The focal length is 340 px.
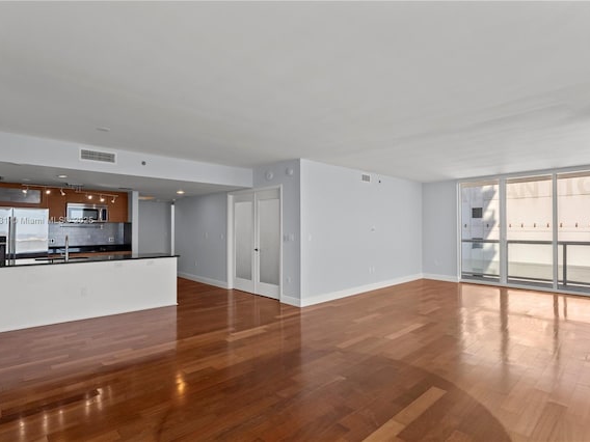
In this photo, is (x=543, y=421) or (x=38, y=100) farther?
(x=38, y=100)

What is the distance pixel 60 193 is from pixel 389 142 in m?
6.56

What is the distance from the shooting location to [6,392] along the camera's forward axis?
2.86 metres

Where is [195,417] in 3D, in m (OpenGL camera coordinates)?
(-0.73, -1.45, -2.50)

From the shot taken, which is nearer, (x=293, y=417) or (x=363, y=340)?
(x=293, y=417)

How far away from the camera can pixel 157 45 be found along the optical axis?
226 cm

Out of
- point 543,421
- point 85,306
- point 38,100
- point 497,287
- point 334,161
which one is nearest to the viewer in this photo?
point 543,421

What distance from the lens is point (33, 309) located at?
4828mm

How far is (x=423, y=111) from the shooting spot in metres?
3.58

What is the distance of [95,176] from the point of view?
18.3 ft

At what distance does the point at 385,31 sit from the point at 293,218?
428cm

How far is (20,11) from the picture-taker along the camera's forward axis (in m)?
1.90

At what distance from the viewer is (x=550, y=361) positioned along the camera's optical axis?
11.6 feet

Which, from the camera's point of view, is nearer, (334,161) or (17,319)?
(17,319)

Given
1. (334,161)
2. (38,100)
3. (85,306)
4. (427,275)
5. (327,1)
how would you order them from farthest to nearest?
1. (427,275)
2. (334,161)
3. (85,306)
4. (38,100)
5. (327,1)

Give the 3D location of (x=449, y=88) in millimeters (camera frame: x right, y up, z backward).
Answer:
(1355, 1164, -2995)

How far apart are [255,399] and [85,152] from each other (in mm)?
4272

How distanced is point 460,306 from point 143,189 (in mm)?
6771

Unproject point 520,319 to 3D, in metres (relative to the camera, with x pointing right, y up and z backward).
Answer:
(3.44, -1.49, -5.19)

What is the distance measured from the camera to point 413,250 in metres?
9.06

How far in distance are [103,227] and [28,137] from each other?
3880mm

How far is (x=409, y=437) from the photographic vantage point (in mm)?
2267

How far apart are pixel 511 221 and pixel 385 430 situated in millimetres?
7355
